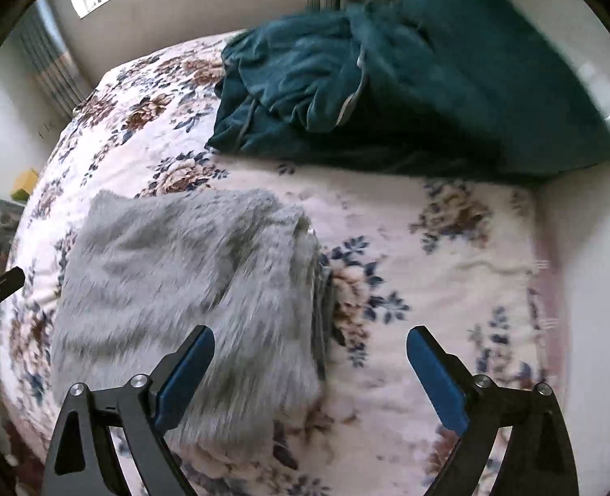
### Determine the distance from point (425, 121) to point (478, 315). (in cm)
39.0

### Find the real distance, not the image one, between point (394, 460) and point (375, 130). (in cm)
60.1

### Depth reading at point (349, 78) in cm?
38.0

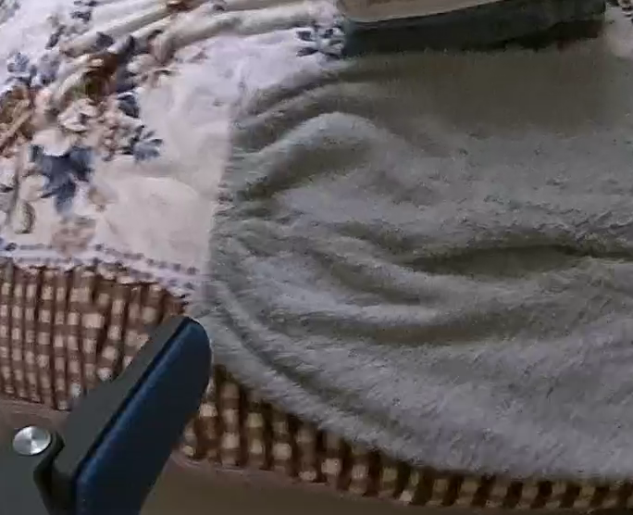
### Determine the distance from point (606, 100) to point (341, 249). (in cm)
35.0

### Find the real distance, not the image one, between point (504, 215) and point (493, 32). (in cm)
22.7

### Depth reading at point (493, 32) in cm?
60.4

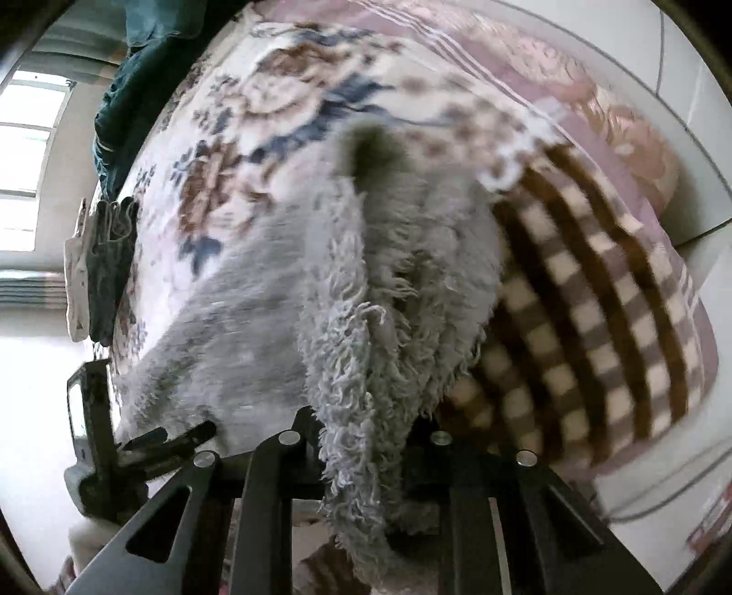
### Determine the distance from point (426, 475) to point (352, 483). (in cm)
2.1

### Find the real distance, not the image one, between point (271, 278) and point (228, 286). (in cm)
3.5

### Depth reading at point (271, 278) in cm?
17.0

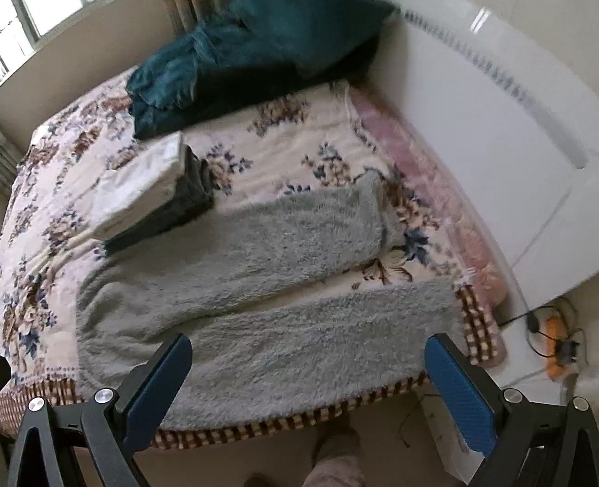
### Determine the distance from point (273, 198) to point (222, 32). (in cm)
85.6

### Find the real distance, not the image one, between point (500, 231) and point (473, 348). (in cm)
33.0

### Depth reading at point (222, 32) in cm?
93.0

